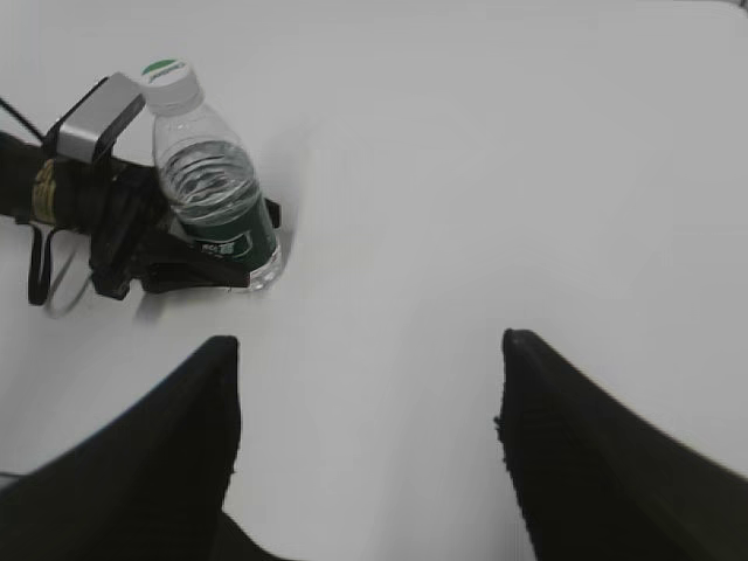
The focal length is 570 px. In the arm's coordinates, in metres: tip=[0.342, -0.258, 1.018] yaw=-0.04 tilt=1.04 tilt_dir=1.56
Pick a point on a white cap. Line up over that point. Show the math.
White cap: at (170, 87)
Going straight down, the gripper lands at: (389, 558)
Offset right in the picture ≈ -0.111 m
Offset up in the picture ≈ 0.213 m
Picture right, in the arm's axes = (cos(yaw), sin(yaw)) = (cos(-0.04), sin(-0.04)) = (0.999, -0.040)
Picture up, in the arm's axes = (-sin(yaw), cos(yaw)) = (0.040, 0.999)
Move = offset right × picture right + offset up × picture up = -0.111 × (0.999, -0.040) + 0.213 × (0.040, 0.999) = (-0.102, 0.217) m
New position = tip + move = (0.342, -0.258) + (-0.102, 0.217) = (0.240, -0.041) m
Length of the move = √((-0.102)² + 0.217²) = 0.240 m
Lined up before the move (within 0.02 m)? 0.240 ≥ 0.02, so no
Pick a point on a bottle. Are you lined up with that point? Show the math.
Bottle: at (206, 170)
Going straight down, the gripper lands at: (389, 558)
Offset right in the picture ≈ -0.102 m
Offset up in the picture ≈ 0.198 m
Picture right, in the arm's axes = (cos(yaw), sin(yaw)) = (cos(-0.04), sin(-0.04)) = (0.999, -0.040)
Picture up, in the arm's axes = (-sin(yaw), cos(yaw)) = (0.040, 0.999)
Move = offset right × picture right + offset up × picture up = -0.102 × (0.999, -0.040) + 0.198 × (0.040, 0.999) = (-0.094, 0.202) m
New position = tip + move = (0.342, -0.258) + (-0.094, 0.202) = (0.248, -0.056) m
Length of the move = √((-0.094)² + 0.202²) = 0.223 m
Lined up (within 0.02 m)? 0.223 ≥ 0.02, so no
